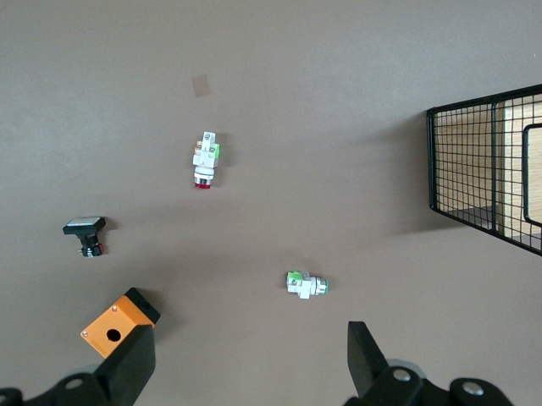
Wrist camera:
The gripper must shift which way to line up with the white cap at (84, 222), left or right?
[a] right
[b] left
b
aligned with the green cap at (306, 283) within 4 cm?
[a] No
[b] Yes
a
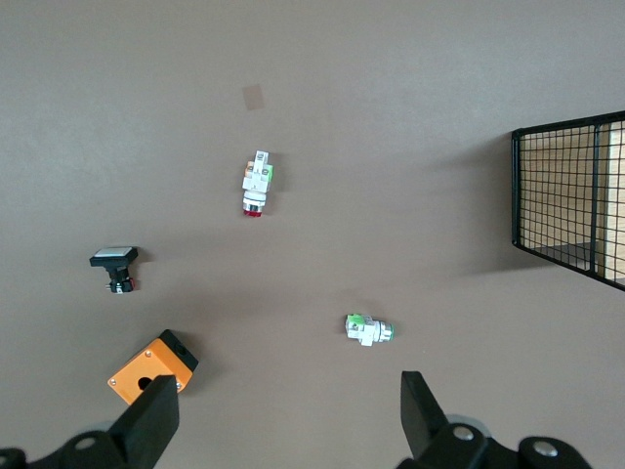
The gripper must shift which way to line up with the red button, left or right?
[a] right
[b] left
b
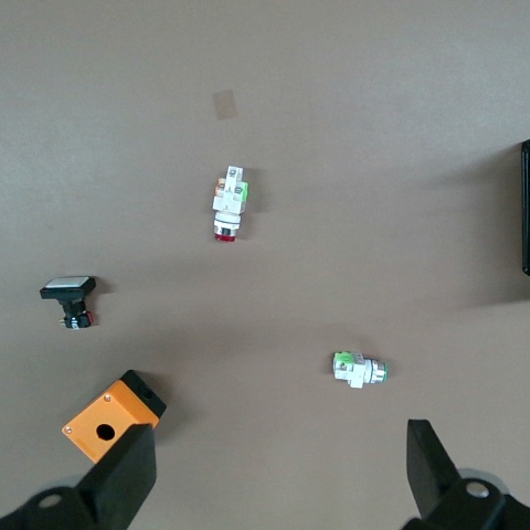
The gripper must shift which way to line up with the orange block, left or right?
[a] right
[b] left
b
